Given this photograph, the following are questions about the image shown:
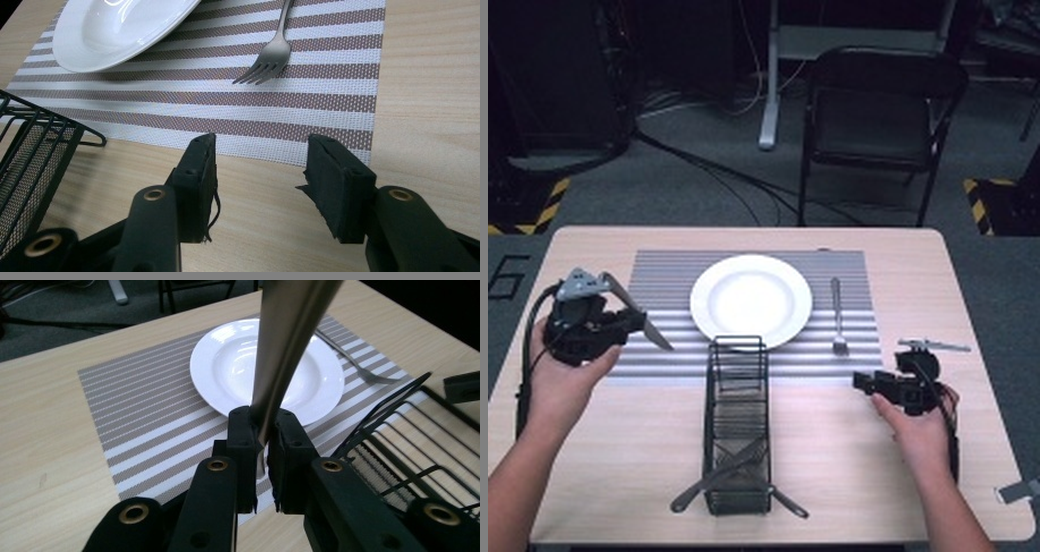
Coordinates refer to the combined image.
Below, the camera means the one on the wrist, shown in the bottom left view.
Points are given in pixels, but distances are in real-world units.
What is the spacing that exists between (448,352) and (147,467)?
0.54 metres

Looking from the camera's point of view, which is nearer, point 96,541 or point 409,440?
point 96,541

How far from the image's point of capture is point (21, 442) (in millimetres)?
286

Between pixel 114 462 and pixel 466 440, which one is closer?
pixel 114 462

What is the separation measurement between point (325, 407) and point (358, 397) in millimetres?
93

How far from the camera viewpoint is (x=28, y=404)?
31.8 centimetres

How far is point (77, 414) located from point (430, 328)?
635mm

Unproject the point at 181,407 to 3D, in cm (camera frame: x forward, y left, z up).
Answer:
(33.0, 7.8, 1.2)

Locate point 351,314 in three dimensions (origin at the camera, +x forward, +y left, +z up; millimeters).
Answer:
(490, -223, 204)

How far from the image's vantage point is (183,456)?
0.29 meters

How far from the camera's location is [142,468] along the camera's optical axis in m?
0.28

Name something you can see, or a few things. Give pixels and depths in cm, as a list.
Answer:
- white plate (226, 365): 36.3 cm
- knife (289, 342): 6.0 cm
- caddy (396, 444): 32.0 cm

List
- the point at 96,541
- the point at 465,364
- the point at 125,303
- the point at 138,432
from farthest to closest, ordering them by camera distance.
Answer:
the point at 125,303
the point at 465,364
the point at 138,432
the point at 96,541

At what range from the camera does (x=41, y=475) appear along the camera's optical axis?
0.871 feet

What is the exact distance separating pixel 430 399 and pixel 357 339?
0.511 feet

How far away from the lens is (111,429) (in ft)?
1.00

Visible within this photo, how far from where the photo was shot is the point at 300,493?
82 millimetres

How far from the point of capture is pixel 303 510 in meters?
0.08
